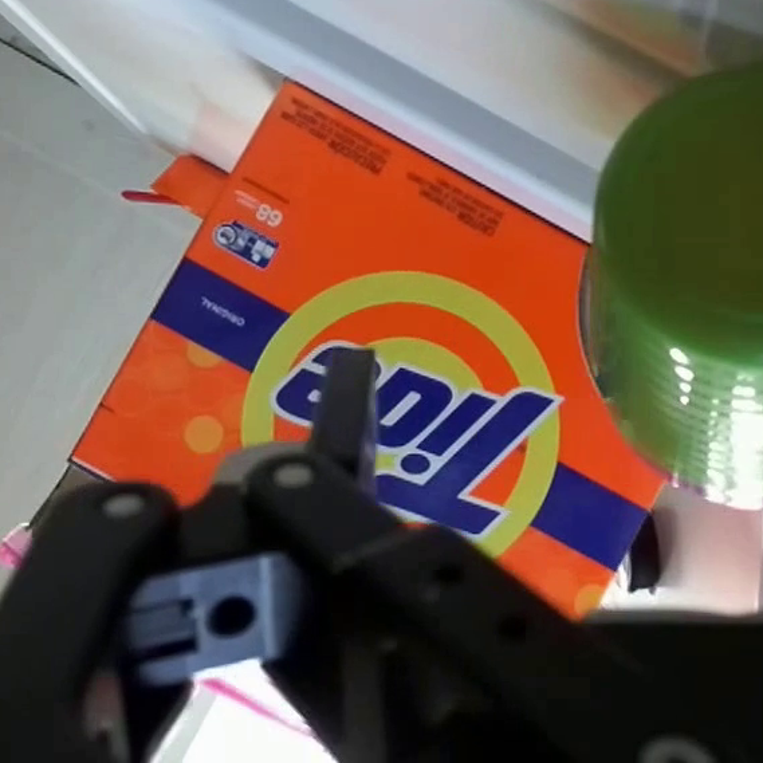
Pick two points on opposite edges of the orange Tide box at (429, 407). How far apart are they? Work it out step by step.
Real size ≈ 22.0 cm
Endpoints: (176, 268), (638, 522)
Size in pixels = √((638 − 176)² + (522 − 268)²) = 527 px
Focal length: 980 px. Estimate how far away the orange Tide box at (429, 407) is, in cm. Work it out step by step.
Depth = focal length × real size ÷ size in pixels = 980 × 22.0 ÷ 527 = 40.9 cm
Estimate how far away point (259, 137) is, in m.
0.411
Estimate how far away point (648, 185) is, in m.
0.173
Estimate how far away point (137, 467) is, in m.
0.399
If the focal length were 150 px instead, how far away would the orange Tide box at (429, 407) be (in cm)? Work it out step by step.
Depth = focal length × real size ÷ size in pixels = 150 × 22.0 ÷ 527 = 6.3 cm
